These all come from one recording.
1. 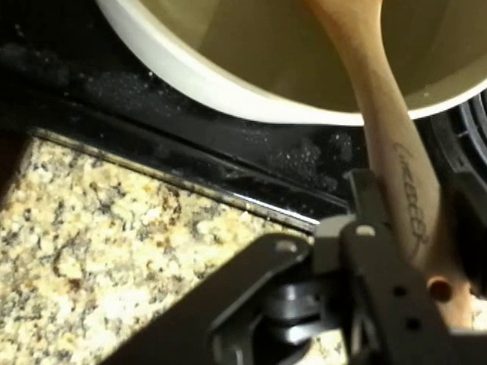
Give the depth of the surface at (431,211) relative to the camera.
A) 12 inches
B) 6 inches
B) 6 inches
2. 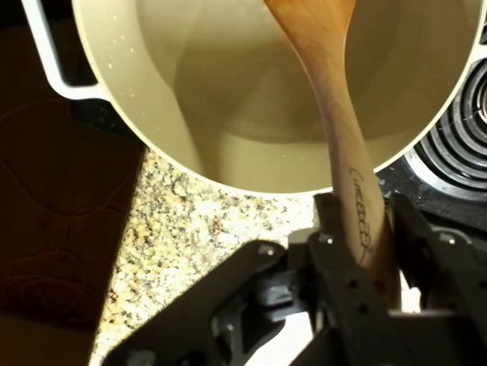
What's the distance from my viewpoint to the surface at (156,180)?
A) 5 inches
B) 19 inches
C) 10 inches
B) 19 inches
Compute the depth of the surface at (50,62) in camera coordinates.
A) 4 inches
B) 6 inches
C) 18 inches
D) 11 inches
D) 11 inches
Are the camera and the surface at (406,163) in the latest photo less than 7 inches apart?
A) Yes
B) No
B) No
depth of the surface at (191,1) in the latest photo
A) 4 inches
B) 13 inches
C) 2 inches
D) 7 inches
B) 13 inches
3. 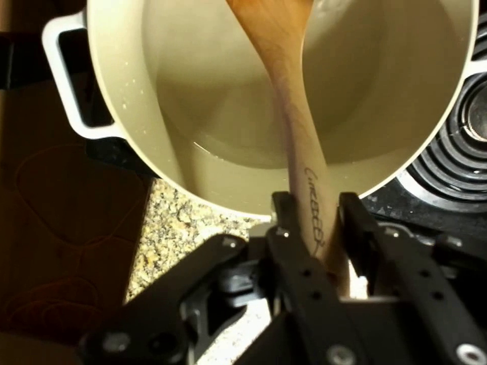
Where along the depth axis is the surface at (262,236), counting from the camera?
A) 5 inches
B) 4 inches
A) 5 inches
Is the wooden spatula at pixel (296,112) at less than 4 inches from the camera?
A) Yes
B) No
B) No
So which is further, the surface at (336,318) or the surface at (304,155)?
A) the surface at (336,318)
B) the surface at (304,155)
B) the surface at (304,155)
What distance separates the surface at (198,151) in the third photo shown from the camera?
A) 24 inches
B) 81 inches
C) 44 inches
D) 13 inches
D) 13 inches
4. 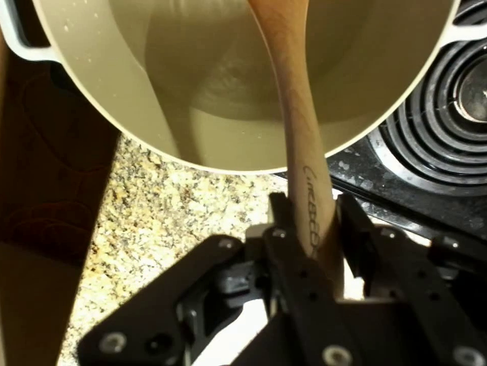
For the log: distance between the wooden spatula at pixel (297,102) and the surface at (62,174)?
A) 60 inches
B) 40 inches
A) 60 inches
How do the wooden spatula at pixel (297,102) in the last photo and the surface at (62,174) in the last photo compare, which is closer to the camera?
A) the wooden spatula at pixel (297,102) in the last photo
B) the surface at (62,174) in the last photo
A) the wooden spatula at pixel (297,102) in the last photo
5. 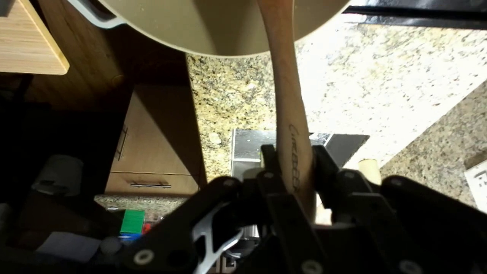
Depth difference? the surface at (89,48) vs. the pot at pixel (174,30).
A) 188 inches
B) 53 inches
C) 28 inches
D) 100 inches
B) 53 inches
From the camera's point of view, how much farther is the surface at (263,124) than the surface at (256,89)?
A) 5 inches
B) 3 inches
A) 5 inches
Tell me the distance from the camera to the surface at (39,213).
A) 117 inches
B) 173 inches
A) 117 inches
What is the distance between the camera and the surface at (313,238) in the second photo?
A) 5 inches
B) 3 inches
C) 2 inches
A) 5 inches
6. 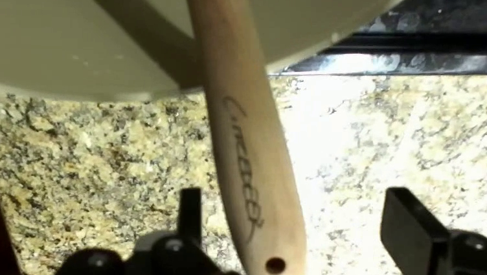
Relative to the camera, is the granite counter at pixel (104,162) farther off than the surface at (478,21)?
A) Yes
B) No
A) Yes
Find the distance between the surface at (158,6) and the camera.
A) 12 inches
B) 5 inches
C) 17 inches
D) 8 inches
D) 8 inches
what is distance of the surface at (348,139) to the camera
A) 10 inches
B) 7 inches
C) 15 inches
C) 15 inches
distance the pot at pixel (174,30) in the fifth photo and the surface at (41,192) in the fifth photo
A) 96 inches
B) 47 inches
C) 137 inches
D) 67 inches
C) 137 inches
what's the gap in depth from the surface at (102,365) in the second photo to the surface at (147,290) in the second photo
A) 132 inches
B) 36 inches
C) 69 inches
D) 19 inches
D) 19 inches
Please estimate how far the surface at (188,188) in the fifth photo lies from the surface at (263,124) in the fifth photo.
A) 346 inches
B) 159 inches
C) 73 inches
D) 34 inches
D) 34 inches
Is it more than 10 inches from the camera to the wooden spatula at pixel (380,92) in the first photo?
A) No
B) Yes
A) No
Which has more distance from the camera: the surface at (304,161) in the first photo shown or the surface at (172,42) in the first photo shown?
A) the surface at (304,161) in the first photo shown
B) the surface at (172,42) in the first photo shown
A) the surface at (304,161) in the first photo shown
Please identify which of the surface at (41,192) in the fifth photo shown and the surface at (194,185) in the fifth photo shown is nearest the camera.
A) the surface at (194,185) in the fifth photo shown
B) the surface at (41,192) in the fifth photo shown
A) the surface at (194,185) in the fifth photo shown
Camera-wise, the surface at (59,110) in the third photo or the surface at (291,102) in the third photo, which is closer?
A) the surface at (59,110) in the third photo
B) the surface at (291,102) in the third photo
B) the surface at (291,102) in the third photo
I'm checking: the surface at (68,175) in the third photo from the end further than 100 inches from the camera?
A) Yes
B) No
B) No
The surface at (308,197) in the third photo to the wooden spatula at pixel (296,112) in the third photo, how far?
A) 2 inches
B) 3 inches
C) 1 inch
A) 2 inches
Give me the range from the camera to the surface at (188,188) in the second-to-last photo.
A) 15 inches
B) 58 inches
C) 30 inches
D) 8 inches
B) 58 inches
